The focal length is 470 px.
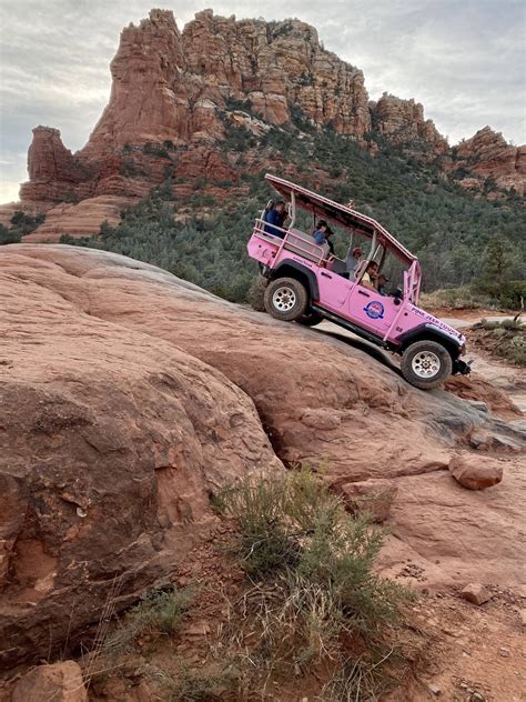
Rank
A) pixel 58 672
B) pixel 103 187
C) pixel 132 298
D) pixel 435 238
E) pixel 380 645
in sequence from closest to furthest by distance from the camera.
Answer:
pixel 58 672 → pixel 380 645 → pixel 132 298 → pixel 435 238 → pixel 103 187

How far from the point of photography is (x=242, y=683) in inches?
84.4

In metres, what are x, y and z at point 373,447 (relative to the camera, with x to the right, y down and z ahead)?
(1.18, 1.03, 5.07)

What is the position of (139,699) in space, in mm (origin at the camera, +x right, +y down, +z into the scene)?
(-554, 1558, 2125)

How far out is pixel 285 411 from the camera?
16.8 ft

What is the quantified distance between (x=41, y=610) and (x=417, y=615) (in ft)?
7.11

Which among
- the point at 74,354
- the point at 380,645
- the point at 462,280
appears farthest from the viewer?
the point at 462,280

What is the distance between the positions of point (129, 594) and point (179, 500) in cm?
66

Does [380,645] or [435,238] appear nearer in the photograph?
[380,645]

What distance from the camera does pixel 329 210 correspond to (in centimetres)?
750

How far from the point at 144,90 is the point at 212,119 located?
1175 centimetres

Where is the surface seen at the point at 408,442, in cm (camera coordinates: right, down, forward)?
(165, 103, 535)

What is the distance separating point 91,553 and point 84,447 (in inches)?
20.9

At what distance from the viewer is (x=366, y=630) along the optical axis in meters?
2.46

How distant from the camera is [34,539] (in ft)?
7.30

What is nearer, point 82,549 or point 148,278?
point 82,549

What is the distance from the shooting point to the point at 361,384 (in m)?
5.93

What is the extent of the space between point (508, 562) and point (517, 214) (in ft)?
184

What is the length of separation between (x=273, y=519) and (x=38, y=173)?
2762 inches

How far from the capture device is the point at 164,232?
44438 mm

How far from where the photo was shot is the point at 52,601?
2209 mm

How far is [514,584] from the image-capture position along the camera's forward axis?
11.6 feet

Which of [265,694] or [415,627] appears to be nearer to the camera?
[265,694]
